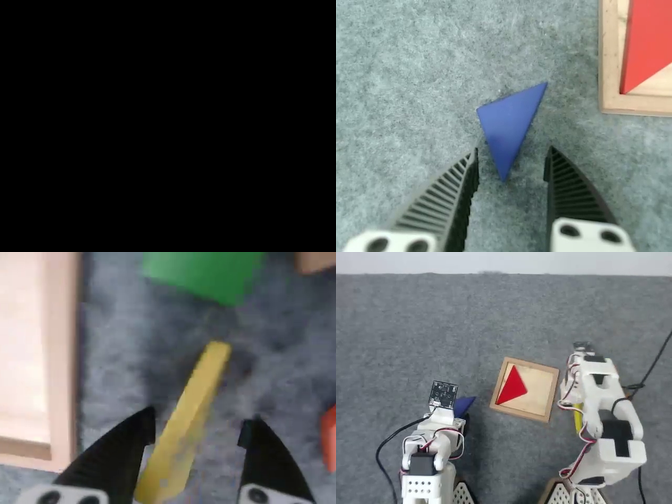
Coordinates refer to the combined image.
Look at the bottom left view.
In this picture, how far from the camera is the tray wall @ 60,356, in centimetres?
I'd say 9.8 centimetres.
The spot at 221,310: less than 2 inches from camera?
nope
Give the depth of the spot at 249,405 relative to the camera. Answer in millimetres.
Maybe 117 millimetres.
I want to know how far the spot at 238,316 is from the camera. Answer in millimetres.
It's 95 millimetres away.
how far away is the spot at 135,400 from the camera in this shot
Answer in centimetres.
Estimated at 11.9 centimetres.
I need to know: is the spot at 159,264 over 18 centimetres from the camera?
nope
